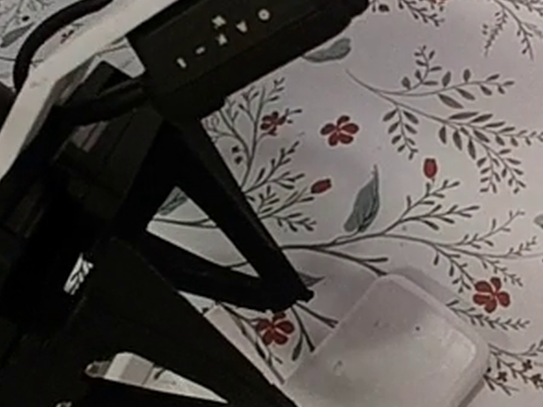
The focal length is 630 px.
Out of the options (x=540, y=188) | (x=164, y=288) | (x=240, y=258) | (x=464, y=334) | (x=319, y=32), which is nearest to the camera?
(x=319, y=32)

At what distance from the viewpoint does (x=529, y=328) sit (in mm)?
220

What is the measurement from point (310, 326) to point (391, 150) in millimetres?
85

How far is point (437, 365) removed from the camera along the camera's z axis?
0.21 metres

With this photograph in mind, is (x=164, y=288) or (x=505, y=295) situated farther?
(x=505, y=295)

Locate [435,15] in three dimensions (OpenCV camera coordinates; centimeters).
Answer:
(8.4, -9.3, 30.1)

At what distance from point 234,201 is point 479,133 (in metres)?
0.12

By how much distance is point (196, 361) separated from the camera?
0.488 feet

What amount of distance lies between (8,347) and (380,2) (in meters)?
0.26

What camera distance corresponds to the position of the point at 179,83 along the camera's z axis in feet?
0.43

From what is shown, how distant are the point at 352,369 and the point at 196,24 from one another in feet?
0.47

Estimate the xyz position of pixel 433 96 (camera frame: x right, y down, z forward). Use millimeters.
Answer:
(75, -48, 281)

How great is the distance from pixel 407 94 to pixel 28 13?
30.8cm

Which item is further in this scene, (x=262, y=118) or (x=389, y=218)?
(x=262, y=118)

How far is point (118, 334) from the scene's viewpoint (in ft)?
0.45

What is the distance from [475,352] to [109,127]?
0.464 ft

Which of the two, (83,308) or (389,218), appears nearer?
(83,308)

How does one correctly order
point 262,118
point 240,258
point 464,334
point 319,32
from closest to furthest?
point 319,32 < point 464,334 < point 240,258 < point 262,118

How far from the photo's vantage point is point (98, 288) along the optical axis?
13.1 cm

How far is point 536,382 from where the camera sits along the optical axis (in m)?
0.21

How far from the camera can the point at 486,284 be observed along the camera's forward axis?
0.766 ft

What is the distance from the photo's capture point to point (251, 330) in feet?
0.85

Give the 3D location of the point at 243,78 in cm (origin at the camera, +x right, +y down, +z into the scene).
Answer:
(-0.6, -2.7, 13.2)
